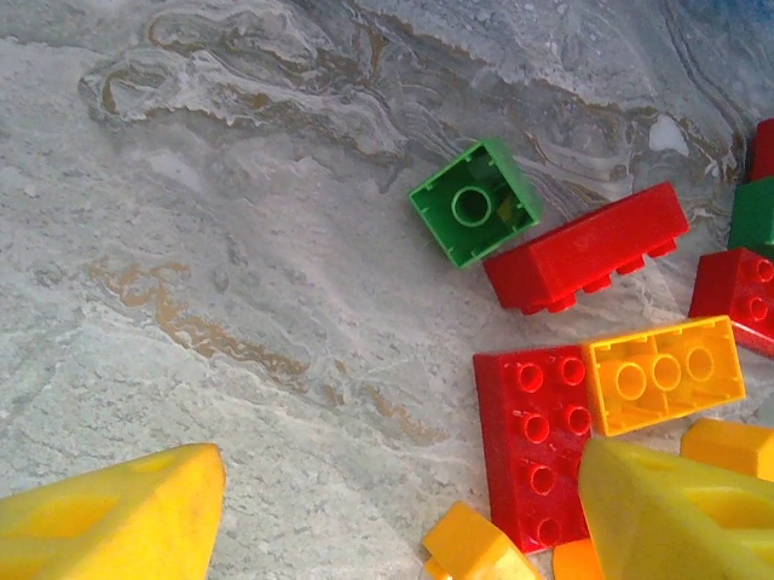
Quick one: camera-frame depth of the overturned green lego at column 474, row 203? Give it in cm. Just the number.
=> 16.1
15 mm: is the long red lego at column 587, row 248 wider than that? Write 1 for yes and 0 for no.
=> 1
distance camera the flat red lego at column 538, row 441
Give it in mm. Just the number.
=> 148
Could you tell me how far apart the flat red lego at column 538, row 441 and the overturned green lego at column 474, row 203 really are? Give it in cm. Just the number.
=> 8.0
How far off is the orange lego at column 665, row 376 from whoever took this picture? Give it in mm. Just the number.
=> 171
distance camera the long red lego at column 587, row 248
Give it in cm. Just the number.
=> 15.2
